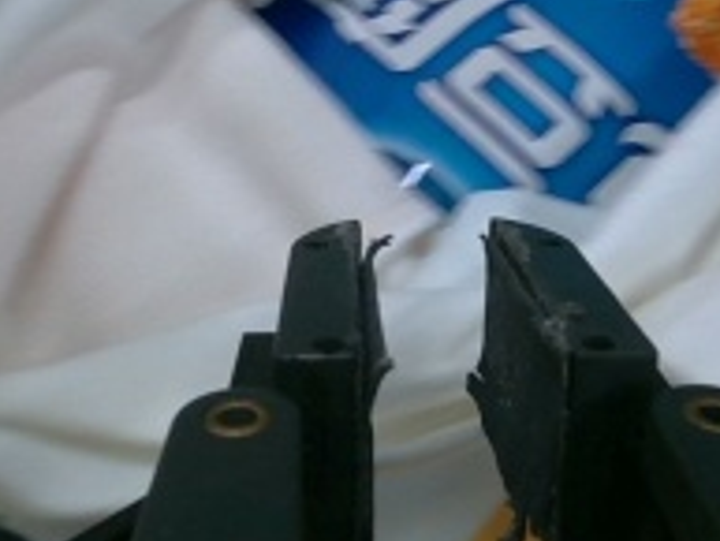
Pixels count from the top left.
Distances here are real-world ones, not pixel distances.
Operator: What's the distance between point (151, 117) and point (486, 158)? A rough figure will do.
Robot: About 0.07 m.
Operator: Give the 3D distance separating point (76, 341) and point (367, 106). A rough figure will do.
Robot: About 0.08 m.
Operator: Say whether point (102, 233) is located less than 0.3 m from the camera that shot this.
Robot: Yes.
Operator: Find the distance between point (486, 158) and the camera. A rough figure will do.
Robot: About 0.18 m.
